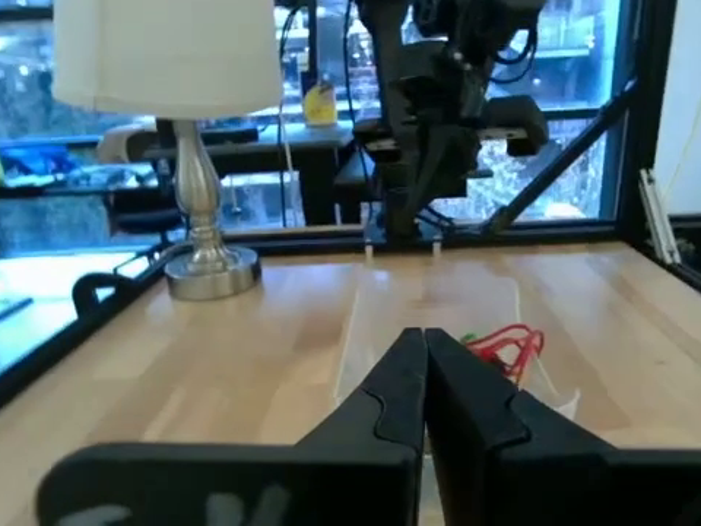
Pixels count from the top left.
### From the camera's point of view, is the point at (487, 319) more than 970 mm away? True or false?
False

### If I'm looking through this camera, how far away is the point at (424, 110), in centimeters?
44.0

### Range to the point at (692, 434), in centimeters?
32.0

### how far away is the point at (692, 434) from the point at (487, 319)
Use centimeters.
22.6

